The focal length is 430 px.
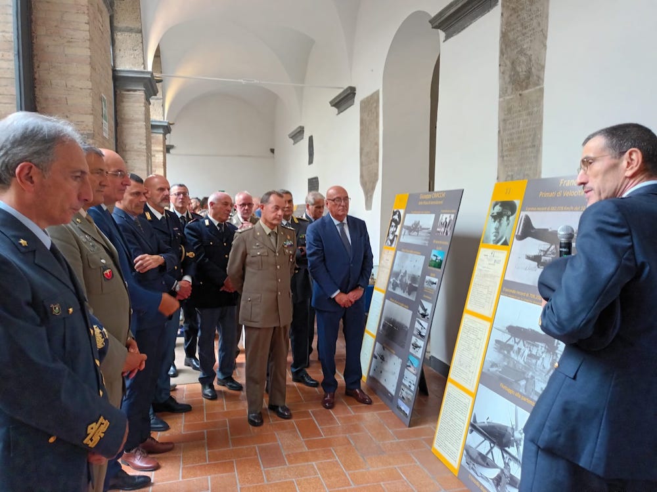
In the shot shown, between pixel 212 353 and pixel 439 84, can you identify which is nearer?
pixel 212 353

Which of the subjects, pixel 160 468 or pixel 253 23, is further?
pixel 253 23

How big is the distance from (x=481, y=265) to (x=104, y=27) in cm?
478

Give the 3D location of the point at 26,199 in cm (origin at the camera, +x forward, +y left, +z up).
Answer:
(108, 76, 12)

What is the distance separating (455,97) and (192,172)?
13383 millimetres

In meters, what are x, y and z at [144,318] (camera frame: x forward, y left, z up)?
(2.54, 1.09, -0.43)

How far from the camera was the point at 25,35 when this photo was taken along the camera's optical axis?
379 centimetres

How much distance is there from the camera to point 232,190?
645 inches

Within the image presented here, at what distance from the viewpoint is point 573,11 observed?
2814mm

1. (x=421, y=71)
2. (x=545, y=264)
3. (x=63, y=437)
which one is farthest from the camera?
(x=421, y=71)

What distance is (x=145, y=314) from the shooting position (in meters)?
2.52

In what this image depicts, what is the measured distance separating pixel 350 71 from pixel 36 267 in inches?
264

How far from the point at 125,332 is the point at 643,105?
2.89m

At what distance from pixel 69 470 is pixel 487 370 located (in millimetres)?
2084

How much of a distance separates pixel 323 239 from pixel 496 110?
179 cm

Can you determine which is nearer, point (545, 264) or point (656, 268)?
point (656, 268)

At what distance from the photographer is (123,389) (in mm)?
2107

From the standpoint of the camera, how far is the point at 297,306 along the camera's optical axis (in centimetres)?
423

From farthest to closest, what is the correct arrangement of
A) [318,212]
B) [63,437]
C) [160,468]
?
[318,212]
[160,468]
[63,437]

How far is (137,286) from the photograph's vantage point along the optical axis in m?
2.25

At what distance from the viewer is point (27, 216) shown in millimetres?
1087

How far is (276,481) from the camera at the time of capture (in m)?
2.51

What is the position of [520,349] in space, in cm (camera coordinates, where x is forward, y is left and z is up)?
(226, -101, -55)
